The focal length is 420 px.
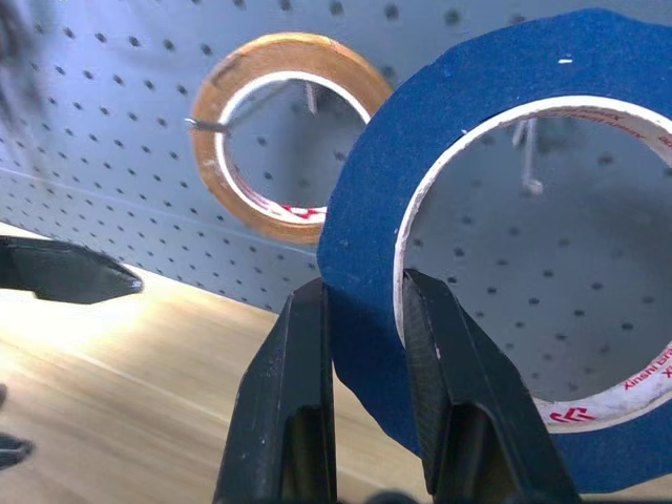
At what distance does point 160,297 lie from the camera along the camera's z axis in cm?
37.5

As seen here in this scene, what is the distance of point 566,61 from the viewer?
0.090 meters

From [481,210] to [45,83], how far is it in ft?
1.045

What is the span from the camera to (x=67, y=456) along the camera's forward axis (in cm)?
29.8

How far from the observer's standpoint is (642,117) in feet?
0.299

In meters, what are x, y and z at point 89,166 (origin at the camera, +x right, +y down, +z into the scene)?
(-0.204, -0.073, 0.347)

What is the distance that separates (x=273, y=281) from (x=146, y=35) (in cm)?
19.6

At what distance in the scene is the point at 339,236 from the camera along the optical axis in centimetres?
9.7

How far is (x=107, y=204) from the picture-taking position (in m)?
0.374

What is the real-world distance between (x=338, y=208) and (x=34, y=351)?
0.379 metres

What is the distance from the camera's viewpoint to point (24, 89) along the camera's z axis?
1.037ft

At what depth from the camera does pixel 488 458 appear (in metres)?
0.059

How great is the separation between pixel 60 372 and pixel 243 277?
6.68 inches

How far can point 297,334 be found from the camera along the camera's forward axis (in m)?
0.075

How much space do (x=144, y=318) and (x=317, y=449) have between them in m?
0.345

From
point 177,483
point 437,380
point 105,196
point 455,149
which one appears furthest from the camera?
point 105,196

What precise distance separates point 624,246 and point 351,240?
18.2cm

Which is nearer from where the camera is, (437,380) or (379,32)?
(437,380)

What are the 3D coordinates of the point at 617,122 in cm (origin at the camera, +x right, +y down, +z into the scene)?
(6.9, -3.1, 9.8)

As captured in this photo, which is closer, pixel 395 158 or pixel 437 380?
pixel 437 380

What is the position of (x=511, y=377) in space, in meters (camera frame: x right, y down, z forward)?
(0.029, 0.020, 0.066)

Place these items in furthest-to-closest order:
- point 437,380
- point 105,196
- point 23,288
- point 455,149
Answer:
point 105,196
point 23,288
point 455,149
point 437,380

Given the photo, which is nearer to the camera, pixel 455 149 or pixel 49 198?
pixel 455 149
